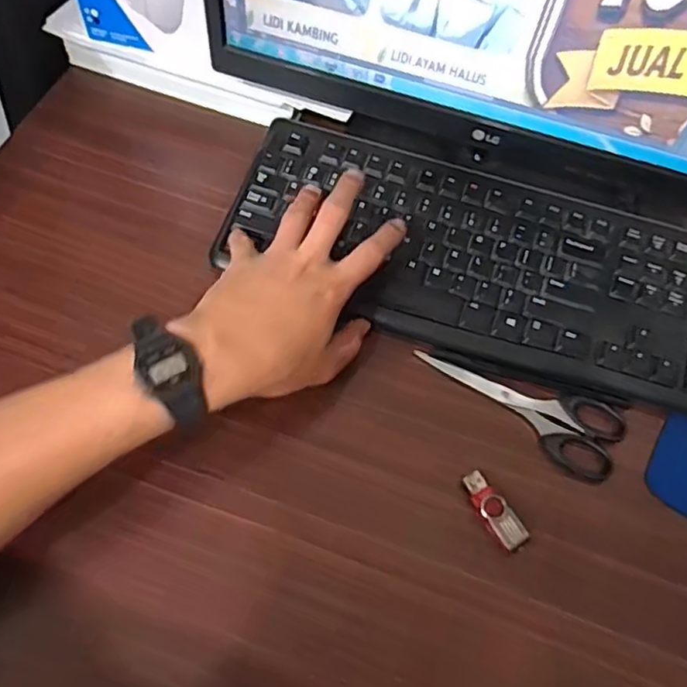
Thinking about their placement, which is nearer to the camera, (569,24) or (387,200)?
(569,24)

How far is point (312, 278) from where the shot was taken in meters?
0.391

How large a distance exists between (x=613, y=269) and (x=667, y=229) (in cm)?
6.2

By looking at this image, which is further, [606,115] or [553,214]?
[553,214]

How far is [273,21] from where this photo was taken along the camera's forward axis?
432mm

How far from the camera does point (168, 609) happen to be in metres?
0.376

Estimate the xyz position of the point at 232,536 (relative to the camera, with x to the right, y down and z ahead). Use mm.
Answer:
(-71, 123, 393)

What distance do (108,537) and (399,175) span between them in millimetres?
340

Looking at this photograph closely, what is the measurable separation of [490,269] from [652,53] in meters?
0.170

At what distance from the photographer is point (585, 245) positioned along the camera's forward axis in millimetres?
476

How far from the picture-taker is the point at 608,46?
37.1 centimetres

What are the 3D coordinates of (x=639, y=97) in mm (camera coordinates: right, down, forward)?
(190, -157, 391)

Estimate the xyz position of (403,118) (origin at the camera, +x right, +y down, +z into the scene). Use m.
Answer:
(0.053, -0.196, 0.532)

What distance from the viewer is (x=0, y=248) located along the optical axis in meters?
0.476

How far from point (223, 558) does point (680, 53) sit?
1.356 feet

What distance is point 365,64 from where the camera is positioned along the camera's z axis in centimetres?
43.6

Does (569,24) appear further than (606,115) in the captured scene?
No

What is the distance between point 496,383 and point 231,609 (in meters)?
0.237

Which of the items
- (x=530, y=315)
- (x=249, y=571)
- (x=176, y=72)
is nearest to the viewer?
(x=249, y=571)

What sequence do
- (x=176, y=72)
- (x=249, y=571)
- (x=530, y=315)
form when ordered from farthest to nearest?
(x=176, y=72) > (x=530, y=315) > (x=249, y=571)

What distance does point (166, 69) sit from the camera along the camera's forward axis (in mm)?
533

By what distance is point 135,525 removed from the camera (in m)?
0.387

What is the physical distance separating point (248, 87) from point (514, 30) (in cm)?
23.3
